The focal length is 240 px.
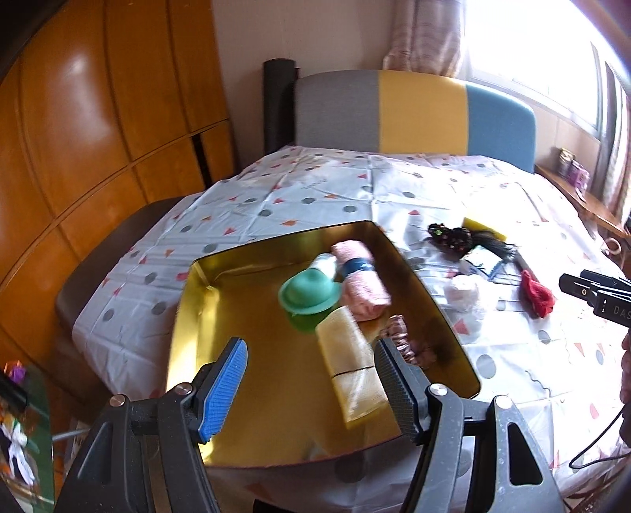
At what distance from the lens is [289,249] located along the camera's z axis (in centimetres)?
35.5

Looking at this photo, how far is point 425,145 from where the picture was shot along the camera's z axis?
2.656ft

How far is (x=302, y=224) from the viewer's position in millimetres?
450

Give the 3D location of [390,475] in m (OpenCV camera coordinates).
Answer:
(0.072, 0.178, 0.153)

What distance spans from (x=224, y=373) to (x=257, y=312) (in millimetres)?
225

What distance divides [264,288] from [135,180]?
0.84m

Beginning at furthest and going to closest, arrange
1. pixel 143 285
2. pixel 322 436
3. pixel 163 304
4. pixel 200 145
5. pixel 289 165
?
pixel 200 145
pixel 289 165
pixel 143 285
pixel 163 304
pixel 322 436

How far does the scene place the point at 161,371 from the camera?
0.825 ft

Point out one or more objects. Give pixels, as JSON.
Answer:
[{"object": "pinkish scrunchie", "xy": [406, 339]}]

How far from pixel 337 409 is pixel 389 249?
207mm

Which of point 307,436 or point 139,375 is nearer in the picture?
point 307,436

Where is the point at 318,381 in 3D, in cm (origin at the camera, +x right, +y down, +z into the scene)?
(0.9, 10.8, 23.4)

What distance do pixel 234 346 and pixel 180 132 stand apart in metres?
1.20

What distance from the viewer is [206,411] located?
0.217 feet

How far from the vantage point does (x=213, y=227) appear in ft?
1.63

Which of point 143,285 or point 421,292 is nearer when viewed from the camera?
point 421,292

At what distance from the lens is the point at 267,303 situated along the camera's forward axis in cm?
31.7

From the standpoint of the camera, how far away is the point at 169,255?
438 mm
